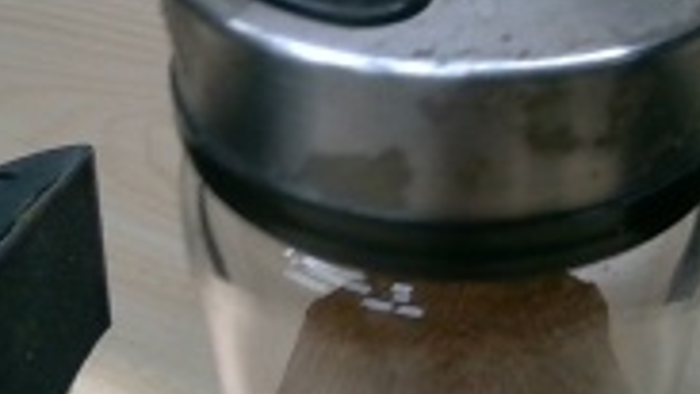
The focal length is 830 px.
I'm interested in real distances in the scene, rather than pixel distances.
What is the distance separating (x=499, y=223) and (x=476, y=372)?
0.061ft

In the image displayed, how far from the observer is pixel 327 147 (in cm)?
6.6

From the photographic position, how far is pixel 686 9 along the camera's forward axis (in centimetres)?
6.3

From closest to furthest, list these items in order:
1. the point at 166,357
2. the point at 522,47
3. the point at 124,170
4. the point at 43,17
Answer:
the point at 522,47 < the point at 166,357 < the point at 124,170 < the point at 43,17

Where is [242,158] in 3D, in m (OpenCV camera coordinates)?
(-0.009, -0.003, 0.072)

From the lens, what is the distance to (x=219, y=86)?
6.9 centimetres

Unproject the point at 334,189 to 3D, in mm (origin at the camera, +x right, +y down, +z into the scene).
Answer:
(-1, -1, 69)

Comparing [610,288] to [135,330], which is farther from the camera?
[135,330]

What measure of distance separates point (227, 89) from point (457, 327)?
30 mm

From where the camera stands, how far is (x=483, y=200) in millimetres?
66

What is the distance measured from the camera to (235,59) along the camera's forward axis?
66 mm

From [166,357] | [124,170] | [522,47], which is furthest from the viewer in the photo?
[124,170]

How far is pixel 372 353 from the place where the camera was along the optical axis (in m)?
0.081

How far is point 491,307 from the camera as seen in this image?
2.94 inches

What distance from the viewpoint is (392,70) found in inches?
2.35

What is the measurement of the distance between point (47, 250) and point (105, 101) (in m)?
0.172

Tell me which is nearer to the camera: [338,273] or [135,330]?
[338,273]

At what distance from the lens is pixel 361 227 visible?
7.1 cm

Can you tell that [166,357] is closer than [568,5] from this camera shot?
No

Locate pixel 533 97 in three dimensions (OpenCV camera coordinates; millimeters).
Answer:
(13, -7, 60)
